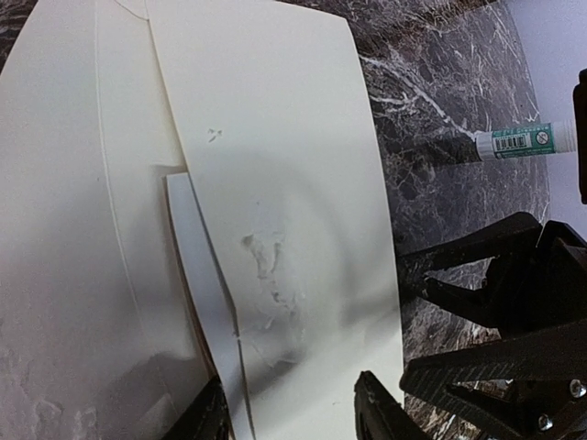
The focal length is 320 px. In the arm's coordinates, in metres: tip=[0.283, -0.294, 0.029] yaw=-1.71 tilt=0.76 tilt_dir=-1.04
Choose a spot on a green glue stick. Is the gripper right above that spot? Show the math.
Green glue stick: at (551, 137)
Where the gripper would land: (268, 372)
Offset right in the picture: about 0.192 m
Offset up in the picture: about 0.111 m
Picture right, in the arm's axes = (cos(yaw), sin(yaw)) = (cos(-1.71), sin(-1.71)) = (-0.139, -0.990)
Picture up, in the arm's axes = (-sin(yaw), cos(yaw)) = (0.990, -0.139)
Move = offset right * picture right + offset up * picture up = 0.192 * (-0.139, -0.990) + 0.111 * (0.990, -0.139) = (0.083, -0.206) m
Goal = tip + move = (0.283, -0.294) + (0.083, -0.206) = (0.366, -0.500) m
Distance to move = sqrt(0.083^2 + (-0.206)^2) = 0.222 m
Lined up (within 0.02 m)? 0.222 >= 0.02, so no
